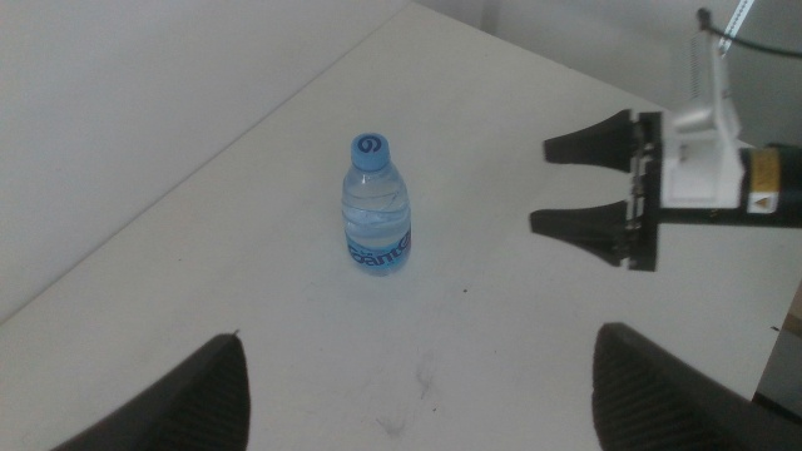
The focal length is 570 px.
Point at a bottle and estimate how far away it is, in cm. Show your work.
Position in the image: (375, 206)
Endpoints: (341, 201), (409, 201)
Span in the image = 409 − 341 = 68 px
Actual span ≈ 6.3 cm
Depth = focal length × actual span / span in the image = 570 × 6.3 / 68 = 52.8 cm
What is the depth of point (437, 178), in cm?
65.7
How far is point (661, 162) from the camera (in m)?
0.385
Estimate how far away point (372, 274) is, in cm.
58.2
